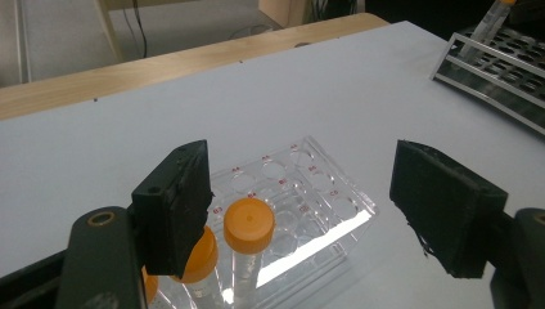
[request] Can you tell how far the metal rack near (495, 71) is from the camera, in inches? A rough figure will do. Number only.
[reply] 15
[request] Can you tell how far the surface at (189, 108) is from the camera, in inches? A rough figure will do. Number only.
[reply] 13
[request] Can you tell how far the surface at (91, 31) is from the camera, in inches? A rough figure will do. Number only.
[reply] 71
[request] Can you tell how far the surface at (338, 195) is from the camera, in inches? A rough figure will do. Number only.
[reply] 7
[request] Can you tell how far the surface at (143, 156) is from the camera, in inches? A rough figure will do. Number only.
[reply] 11
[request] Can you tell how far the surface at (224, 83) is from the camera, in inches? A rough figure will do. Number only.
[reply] 15
